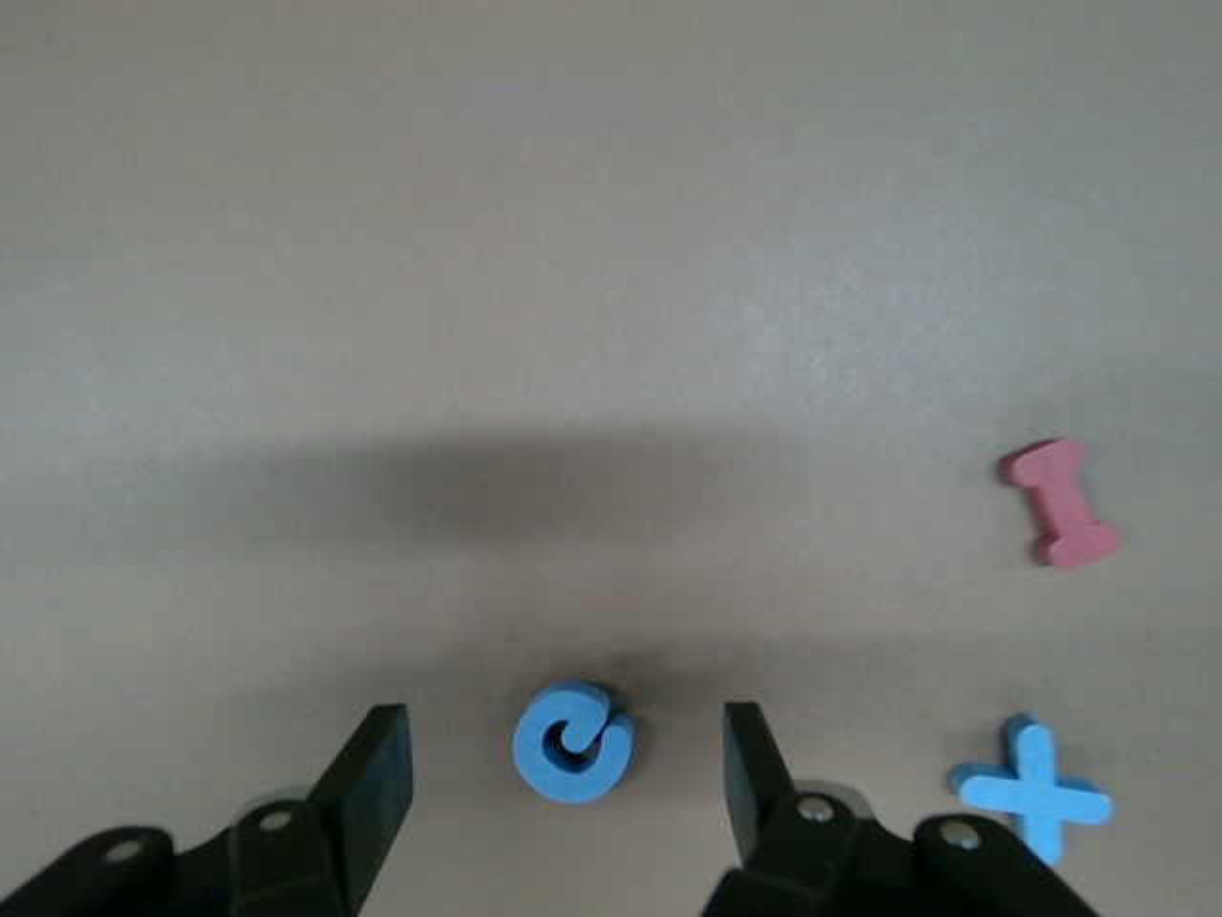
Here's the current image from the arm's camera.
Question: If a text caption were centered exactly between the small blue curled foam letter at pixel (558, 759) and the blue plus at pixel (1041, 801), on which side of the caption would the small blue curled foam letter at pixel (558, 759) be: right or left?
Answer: left

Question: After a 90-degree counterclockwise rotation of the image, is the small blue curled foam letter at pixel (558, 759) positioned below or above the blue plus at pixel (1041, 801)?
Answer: below

